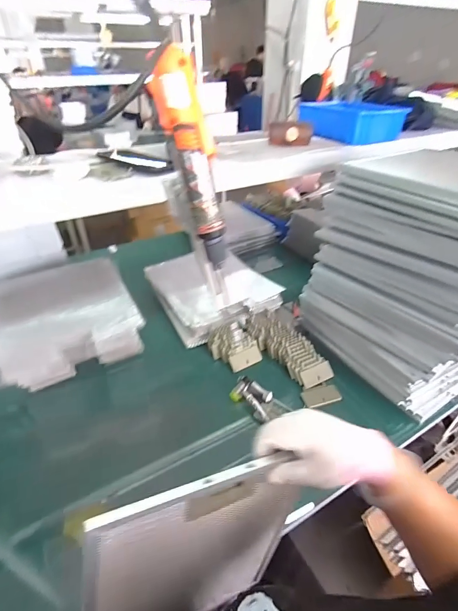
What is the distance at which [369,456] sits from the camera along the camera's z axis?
362 mm

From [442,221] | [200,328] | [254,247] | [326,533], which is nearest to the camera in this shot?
[442,221]

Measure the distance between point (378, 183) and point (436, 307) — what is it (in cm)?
24.5

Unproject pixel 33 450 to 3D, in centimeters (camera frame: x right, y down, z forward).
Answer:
(-54.6, 40.4, 91.5)

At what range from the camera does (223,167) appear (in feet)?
2.34

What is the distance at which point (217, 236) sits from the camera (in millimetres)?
373

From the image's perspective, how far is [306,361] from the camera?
0.79 metres

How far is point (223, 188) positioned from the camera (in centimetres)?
73.2

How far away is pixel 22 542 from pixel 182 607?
702 mm

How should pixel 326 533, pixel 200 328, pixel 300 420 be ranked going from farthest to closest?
pixel 326 533, pixel 200 328, pixel 300 420

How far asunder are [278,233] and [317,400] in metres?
0.81

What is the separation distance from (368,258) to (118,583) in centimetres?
66.0

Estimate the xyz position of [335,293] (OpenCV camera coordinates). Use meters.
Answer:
(0.243, -0.026, 0.746)

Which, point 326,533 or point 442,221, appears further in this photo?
point 326,533

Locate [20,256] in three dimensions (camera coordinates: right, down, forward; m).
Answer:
(-0.591, -0.140, 0.928)

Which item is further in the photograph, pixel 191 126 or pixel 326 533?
pixel 326 533

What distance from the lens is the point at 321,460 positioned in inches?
14.34

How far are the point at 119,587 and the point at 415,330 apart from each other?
622mm

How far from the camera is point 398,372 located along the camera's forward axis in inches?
26.16

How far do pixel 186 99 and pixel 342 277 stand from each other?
52.2 cm

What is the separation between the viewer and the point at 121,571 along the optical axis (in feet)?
1.38

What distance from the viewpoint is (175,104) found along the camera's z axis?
308 millimetres

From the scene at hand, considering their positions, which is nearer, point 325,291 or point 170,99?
point 170,99
